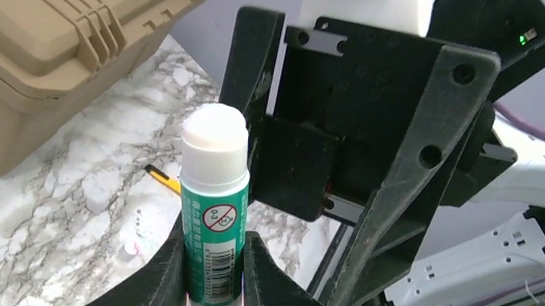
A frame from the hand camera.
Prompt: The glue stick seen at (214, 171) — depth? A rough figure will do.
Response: about 11 centimetres

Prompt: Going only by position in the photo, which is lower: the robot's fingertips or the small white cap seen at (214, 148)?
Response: the robot's fingertips

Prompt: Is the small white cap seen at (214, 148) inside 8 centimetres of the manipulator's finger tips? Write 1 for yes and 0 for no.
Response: 1

